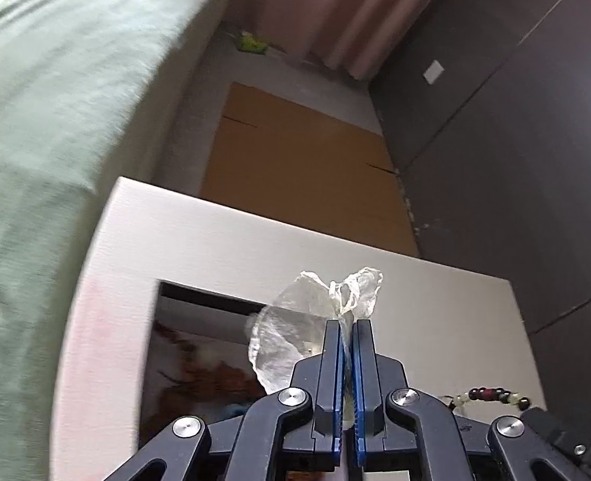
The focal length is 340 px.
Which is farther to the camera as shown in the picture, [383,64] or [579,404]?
[383,64]

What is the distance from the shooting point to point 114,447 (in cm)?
13.8

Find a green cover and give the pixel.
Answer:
[23,90]

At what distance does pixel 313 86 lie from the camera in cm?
138.3

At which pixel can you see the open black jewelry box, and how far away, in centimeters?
(177,344), 17.1 centimeters

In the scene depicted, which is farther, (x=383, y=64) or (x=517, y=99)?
(x=383, y=64)

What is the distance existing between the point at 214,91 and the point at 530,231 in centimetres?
107.0

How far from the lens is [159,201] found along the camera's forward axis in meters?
0.24

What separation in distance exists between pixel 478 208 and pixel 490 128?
9.76 inches

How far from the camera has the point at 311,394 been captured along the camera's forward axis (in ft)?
0.27

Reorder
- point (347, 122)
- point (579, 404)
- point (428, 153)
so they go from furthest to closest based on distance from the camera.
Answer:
1. point (347, 122)
2. point (428, 153)
3. point (579, 404)

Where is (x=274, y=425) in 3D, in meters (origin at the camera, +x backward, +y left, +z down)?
(-0.069, 0.006, 0.042)

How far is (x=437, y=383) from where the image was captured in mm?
247

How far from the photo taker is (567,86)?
1.925 ft

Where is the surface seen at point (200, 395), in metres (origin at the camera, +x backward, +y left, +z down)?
(-0.159, 0.052, 0.079)

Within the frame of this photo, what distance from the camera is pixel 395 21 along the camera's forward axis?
123.8 centimetres

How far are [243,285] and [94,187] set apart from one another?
144 millimetres

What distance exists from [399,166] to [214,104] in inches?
28.45

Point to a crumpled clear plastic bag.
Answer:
(300, 328)

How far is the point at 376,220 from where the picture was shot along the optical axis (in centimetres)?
104.6
